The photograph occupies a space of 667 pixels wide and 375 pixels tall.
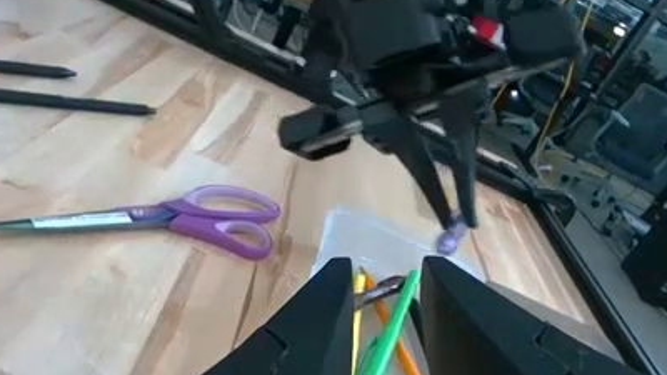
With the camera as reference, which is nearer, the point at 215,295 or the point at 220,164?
the point at 215,295

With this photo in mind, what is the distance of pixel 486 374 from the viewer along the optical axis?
0.228 ft

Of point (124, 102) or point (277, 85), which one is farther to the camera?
point (277, 85)

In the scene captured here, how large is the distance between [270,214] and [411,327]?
0.141 meters

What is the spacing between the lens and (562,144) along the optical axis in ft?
12.737

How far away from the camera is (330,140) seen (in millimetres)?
342

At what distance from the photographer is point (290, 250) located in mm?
411

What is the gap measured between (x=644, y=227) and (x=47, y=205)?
3799 mm

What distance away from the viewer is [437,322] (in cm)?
9.0

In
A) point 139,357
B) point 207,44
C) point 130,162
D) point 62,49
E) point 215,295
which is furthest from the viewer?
point 207,44

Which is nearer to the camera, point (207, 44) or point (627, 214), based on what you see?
point (207, 44)

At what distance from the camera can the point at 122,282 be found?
30.4 centimetres

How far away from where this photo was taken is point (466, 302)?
0.081 meters

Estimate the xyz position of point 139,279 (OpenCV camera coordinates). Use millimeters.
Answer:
(-111, 53, 312)

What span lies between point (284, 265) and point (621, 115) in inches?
155.41

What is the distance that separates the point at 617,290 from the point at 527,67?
3.196 meters

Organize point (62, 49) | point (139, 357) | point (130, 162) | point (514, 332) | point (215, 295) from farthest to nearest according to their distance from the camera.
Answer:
point (62, 49), point (130, 162), point (215, 295), point (139, 357), point (514, 332)

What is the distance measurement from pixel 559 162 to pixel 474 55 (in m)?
3.902

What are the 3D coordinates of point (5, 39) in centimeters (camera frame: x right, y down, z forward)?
(-29.5, -13.4, 49.4)

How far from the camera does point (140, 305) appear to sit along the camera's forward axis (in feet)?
0.968

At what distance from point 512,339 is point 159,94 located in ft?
1.725

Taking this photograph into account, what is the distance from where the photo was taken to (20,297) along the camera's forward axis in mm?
263

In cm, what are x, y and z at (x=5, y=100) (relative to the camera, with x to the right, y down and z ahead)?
(-24.3, -6.4, 40.8)
